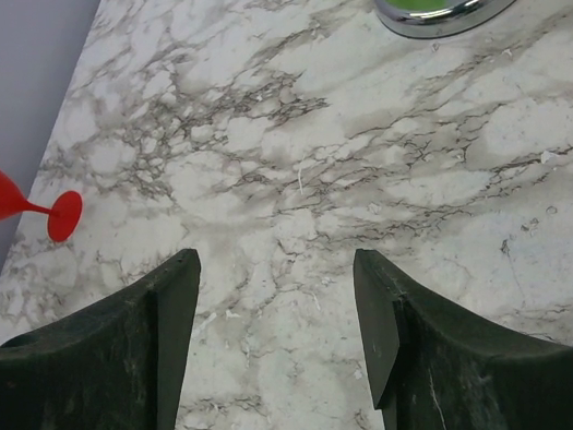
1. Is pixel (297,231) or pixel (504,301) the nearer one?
pixel (504,301)
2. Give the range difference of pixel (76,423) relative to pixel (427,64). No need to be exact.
approximately -28 centimetres
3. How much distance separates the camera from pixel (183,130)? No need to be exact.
approximately 51 centimetres
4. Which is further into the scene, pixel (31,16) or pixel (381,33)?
pixel (31,16)
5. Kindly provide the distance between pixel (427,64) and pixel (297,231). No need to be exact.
approximately 18 centimetres
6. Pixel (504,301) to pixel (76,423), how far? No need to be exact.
approximately 26 centimetres
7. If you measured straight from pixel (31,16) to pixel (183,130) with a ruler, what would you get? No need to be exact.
approximately 46 centimetres
